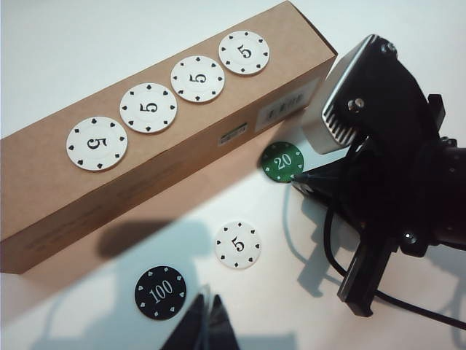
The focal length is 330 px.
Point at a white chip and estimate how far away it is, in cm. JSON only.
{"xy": [97, 141], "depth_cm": 21.9}
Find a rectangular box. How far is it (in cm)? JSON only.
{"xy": [55, 202], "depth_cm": 20.8}
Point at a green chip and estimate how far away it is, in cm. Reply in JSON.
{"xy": [282, 160], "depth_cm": 29.8}
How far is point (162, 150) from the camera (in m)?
0.223
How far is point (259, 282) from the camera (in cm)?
26.5
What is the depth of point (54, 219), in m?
0.213
